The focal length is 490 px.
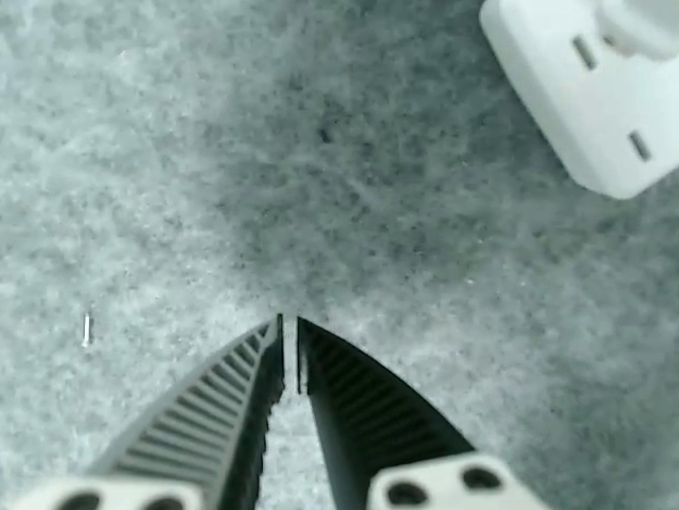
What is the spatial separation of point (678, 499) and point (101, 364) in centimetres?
17.6

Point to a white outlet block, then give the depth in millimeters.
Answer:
[596,98], 94 millimeters

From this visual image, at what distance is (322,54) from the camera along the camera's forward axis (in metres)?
0.114

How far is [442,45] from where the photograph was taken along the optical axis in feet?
0.368

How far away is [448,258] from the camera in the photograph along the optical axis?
0.127m

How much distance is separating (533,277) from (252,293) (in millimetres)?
74

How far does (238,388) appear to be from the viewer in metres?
0.094

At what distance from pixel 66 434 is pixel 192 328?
0.183 ft

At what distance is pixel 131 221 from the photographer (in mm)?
129

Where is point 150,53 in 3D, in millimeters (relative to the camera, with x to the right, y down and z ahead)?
(-44, -47, 116)

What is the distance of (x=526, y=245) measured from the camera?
0.125 m

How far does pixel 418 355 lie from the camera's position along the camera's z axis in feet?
0.445

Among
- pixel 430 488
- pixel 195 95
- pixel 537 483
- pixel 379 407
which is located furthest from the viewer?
pixel 537 483

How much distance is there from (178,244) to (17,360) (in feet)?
0.205

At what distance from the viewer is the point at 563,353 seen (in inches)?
5.25

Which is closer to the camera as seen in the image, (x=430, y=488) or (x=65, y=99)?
(x=430, y=488)

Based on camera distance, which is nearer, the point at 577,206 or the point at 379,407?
the point at 379,407

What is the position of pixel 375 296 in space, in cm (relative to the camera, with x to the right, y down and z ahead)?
(1.0, 1.1, 13.1)
